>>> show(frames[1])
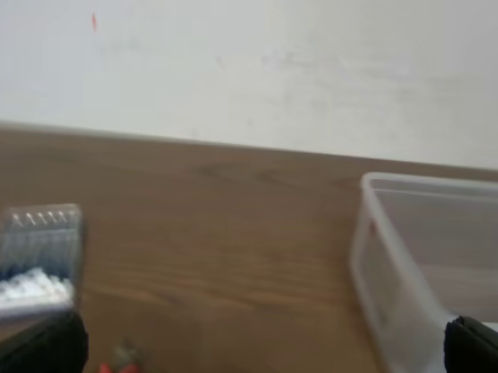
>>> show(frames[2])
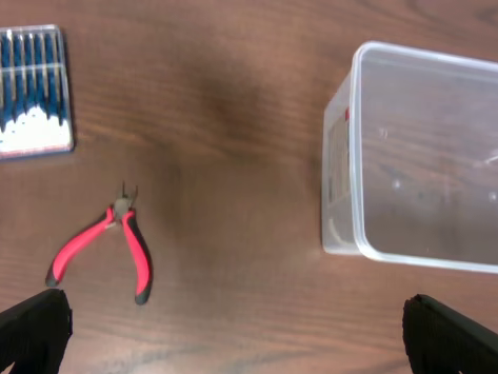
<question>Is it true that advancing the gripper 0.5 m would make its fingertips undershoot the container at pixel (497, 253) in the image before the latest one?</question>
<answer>No.</answer>
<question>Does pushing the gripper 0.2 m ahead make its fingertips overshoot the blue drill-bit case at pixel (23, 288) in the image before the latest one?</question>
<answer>Yes.</answer>
